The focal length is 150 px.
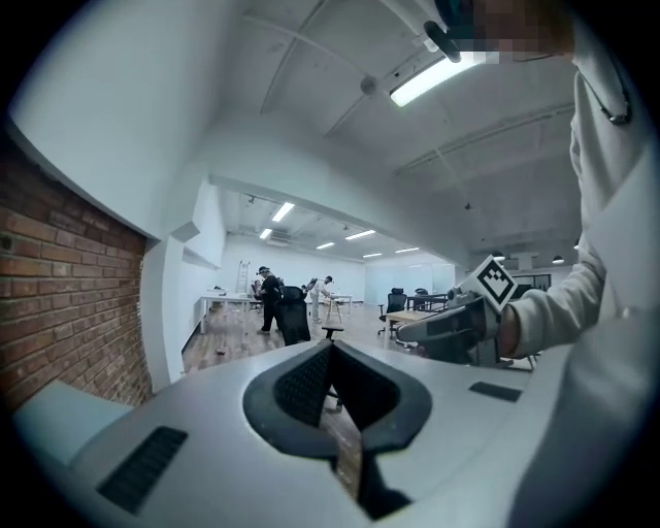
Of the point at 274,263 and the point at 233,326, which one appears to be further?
the point at 274,263

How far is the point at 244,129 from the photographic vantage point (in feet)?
4.449

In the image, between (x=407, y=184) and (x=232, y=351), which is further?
(x=407, y=184)

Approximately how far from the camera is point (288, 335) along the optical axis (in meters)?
1.379

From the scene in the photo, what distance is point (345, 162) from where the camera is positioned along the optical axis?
2136 mm

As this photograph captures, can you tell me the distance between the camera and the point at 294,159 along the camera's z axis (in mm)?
1702

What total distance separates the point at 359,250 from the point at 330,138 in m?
4.267

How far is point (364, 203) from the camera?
2.310 meters

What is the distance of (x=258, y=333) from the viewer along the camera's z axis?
125.36 inches

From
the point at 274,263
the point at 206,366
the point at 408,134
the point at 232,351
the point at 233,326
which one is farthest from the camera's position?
the point at 274,263

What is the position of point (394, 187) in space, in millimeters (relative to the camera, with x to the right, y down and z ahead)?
(1287, -1503, 2774)

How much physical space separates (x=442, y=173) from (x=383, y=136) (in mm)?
1614

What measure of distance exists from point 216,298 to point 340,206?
296.8cm

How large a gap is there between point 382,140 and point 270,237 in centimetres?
485.8

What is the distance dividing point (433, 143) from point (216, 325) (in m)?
5.823

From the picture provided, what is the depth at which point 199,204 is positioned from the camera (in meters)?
1.149

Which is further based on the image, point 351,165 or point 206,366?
point 351,165

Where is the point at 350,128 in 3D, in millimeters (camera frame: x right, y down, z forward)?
(308, -2009, 1883)

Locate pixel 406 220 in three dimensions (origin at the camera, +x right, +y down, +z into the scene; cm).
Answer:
(159.8, -88.5, 296.1)

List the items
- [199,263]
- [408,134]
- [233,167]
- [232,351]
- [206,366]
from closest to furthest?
[233,167]
[206,366]
[408,134]
[232,351]
[199,263]

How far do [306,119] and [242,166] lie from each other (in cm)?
117.9

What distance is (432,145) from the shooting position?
75.33 inches

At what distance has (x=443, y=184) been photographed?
2.845 meters
